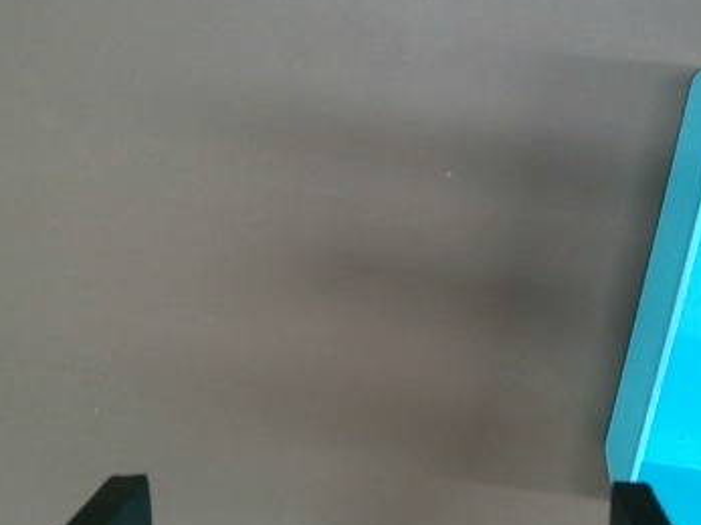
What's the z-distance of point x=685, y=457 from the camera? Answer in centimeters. approx. 58.2 cm
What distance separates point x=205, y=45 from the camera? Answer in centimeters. approx. 53.2 cm
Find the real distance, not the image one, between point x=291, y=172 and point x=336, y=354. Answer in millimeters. approx. 141 mm
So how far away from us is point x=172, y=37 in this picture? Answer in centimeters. approx. 53.3 cm
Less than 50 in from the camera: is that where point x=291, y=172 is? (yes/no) yes
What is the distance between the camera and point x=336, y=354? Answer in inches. approx. 23.3 in
